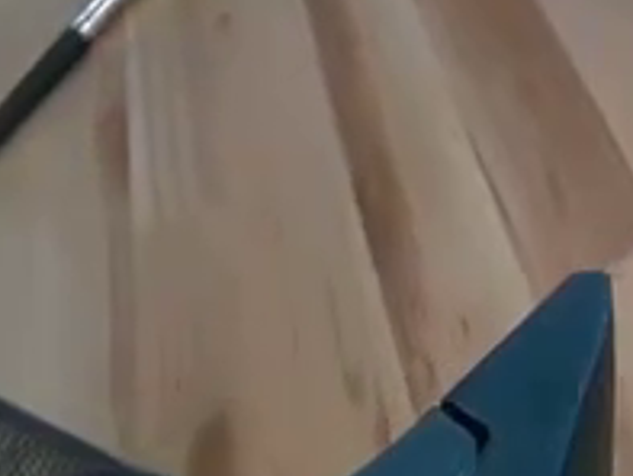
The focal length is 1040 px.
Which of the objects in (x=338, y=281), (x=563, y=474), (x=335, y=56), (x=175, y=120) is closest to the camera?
(x=563, y=474)

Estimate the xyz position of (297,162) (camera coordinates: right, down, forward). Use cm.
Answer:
(-0.6, -2.8, 39.3)

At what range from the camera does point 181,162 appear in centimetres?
43.2

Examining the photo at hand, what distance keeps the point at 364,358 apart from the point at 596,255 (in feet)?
0.252

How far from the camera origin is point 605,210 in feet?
0.987

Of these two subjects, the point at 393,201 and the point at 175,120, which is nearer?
the point at 393,201

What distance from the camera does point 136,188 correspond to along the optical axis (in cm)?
43.8

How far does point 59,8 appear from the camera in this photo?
56.3cm

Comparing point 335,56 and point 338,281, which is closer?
point 338,281

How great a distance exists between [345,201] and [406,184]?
2.4 cm

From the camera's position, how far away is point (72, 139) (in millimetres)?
484

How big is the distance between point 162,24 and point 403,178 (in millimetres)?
191

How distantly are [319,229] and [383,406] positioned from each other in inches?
3.08

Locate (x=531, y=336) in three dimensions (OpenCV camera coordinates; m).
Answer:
(0.018, 0.008, 0.087)

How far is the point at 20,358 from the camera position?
41.6 cm

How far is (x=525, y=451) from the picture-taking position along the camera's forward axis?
67 mm

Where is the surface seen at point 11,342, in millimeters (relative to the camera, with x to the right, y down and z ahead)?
(-106, 36, 425)

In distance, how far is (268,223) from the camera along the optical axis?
383 millimetres

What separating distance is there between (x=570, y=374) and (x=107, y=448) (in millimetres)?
303

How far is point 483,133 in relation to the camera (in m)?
0.348

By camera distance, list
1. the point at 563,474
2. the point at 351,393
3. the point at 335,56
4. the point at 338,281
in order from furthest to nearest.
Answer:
the point at 335,56 > the point at 338,281 > the point at 351,393 > the point at 563,474

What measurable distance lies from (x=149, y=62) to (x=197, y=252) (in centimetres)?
12.7
